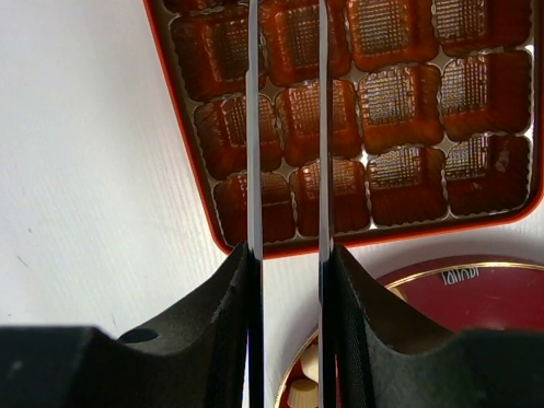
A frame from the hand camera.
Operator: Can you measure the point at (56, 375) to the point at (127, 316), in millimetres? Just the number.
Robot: 336
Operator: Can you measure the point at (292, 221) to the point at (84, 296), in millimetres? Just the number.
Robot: 193
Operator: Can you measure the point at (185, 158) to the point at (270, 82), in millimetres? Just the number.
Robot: 86
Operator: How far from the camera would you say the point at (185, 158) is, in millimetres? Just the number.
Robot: 289
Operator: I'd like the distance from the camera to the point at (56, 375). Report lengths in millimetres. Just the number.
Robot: 33
